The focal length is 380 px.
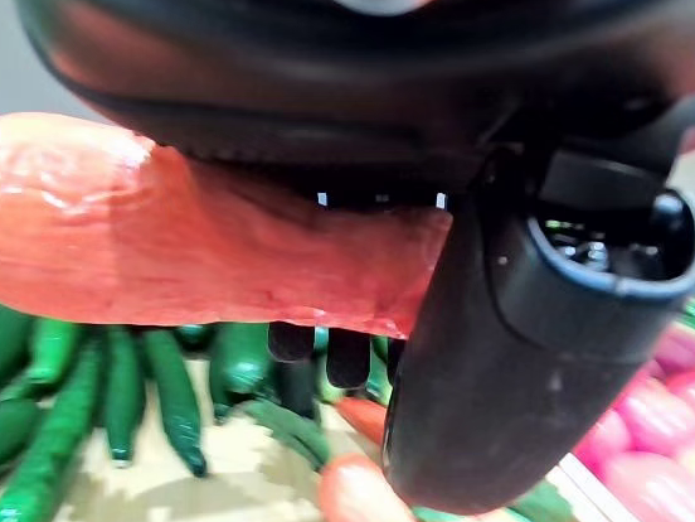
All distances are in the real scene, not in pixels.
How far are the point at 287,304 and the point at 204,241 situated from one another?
0.02 m

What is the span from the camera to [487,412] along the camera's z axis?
0.217 ft

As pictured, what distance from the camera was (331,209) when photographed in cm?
9.5

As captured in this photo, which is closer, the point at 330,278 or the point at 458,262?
the point at 458,262

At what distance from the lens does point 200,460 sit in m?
0.26

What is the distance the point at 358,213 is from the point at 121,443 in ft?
0.84

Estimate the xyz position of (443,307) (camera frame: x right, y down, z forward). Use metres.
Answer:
(0.017, 0.008, 0.066)

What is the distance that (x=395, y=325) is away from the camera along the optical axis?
0.324ft

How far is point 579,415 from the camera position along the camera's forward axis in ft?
0.20

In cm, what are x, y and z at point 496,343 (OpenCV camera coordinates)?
(2.4, 1.3, 5.9)

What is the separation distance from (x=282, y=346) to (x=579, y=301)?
117 mm

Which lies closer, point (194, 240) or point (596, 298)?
point (596, 298)

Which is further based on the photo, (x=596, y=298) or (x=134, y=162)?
(x=134, y=162)

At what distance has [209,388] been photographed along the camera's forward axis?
317mm

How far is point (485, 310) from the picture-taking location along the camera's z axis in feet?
0.19

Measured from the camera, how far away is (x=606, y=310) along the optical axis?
5.0cm

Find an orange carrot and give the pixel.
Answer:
(175,238)

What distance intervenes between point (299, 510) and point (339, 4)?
0.26m
